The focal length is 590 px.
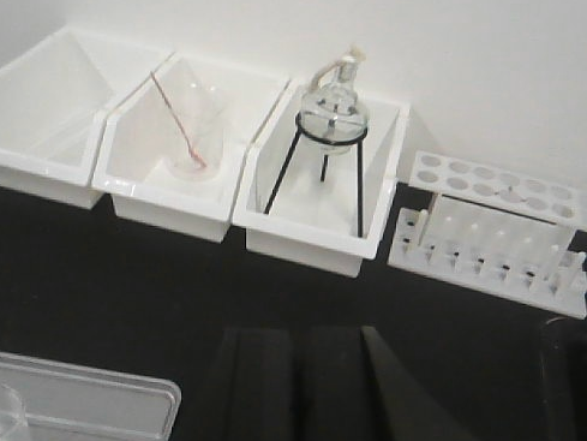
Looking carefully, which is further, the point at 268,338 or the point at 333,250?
the point at 333,250

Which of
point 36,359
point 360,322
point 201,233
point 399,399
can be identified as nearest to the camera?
point 399,399

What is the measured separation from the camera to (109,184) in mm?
625

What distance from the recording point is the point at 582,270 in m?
0.671

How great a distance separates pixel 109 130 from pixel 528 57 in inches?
18.39

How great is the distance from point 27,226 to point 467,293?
485 millimetres

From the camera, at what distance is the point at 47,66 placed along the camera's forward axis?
73.8cm

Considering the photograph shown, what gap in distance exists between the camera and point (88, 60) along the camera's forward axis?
2.595 ft

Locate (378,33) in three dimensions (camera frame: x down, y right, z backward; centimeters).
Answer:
(-21.9, 10.0, -69.1)

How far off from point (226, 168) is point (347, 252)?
0.781ft

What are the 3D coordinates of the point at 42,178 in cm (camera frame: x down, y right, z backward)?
(-4.6, -27.7, -66.0)

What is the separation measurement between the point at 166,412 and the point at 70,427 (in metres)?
0.073

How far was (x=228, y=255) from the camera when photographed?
0.650m

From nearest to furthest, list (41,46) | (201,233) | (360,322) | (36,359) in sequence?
(36,359), (360,322), (201,233), (41,46)

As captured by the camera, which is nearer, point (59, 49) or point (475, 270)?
point (475, 270)

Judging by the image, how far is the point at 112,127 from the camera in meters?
0.626

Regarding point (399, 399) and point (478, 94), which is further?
point (478, 94)

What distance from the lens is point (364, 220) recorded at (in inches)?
26.53

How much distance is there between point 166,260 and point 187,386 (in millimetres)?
161

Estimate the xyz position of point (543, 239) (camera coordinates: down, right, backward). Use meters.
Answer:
(0.021, 0.267, -0.635)

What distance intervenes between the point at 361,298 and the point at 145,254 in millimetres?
235

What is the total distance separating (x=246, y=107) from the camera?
764 mm

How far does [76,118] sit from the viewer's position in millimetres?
799
